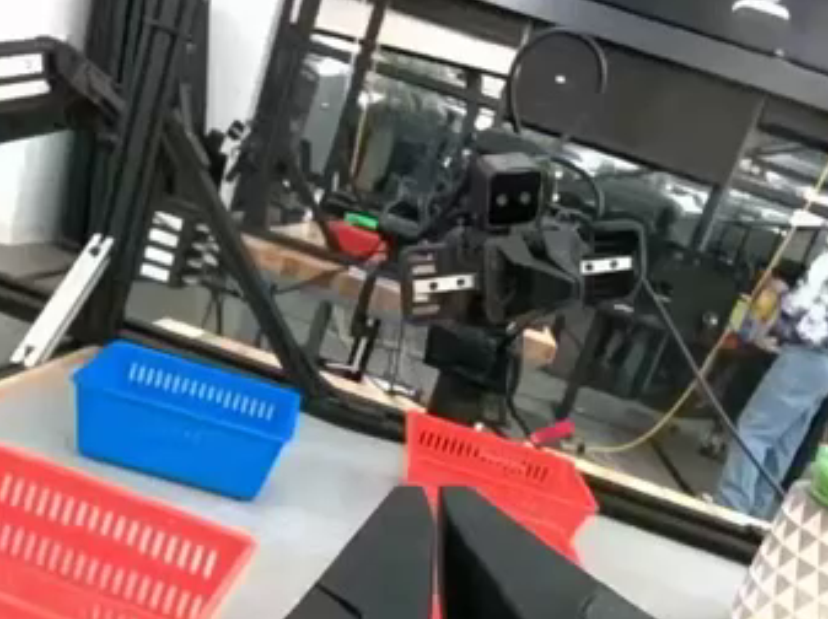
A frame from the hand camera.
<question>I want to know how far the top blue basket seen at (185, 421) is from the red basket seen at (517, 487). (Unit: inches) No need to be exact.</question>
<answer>approx. 9 inches</answer>
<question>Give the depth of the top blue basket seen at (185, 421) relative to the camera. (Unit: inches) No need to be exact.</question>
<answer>approx. 21 inches</answer>
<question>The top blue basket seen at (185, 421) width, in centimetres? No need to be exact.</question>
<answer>approx. 14 centimetres</answer>
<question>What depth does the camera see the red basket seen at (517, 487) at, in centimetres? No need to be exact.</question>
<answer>approx. 58 centimetres</answer>
